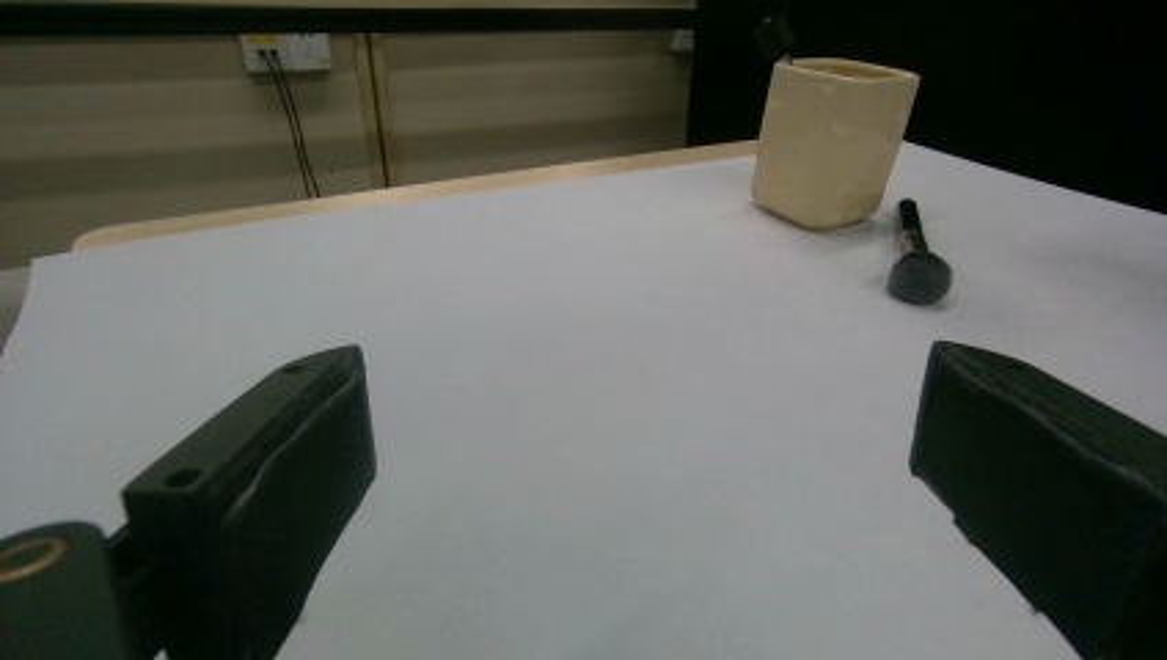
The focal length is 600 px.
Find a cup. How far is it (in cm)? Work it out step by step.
Location: (840, 100)
Opposite edges: (763, 130), (893, 156)
Apparent span = sqrt((893 - 763)^2 + (156 - 130)^2) = 133 px
Actual span: about 9.3 cm
Depth = focal length * actual span / apparent span = 600 * 9.3 / 133 = 42.0 cm
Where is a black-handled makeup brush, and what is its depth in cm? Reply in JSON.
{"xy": [920, 273], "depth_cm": 34.8}
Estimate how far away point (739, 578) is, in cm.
19.3
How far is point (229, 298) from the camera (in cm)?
32.2
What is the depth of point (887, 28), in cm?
97.3
